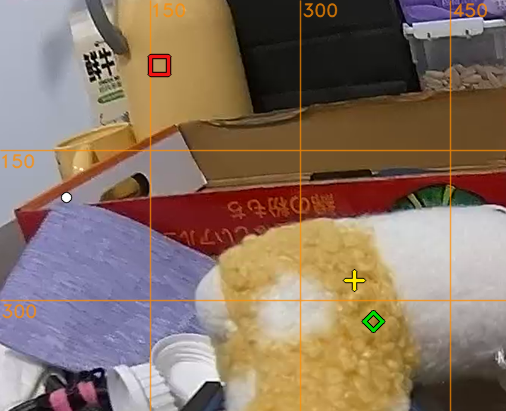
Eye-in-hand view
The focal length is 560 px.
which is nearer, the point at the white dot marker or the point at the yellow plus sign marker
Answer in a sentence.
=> The point at the yellow plus sign marker is nearer the lens.
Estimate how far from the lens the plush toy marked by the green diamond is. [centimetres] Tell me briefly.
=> Roughly 11.9 centimetres from the viewpoint.
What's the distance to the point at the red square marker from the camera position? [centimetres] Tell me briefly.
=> About 57.8 centimetres.
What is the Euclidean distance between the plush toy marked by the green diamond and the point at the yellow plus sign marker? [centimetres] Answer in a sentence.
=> That's roughly 1.1 centimetres.
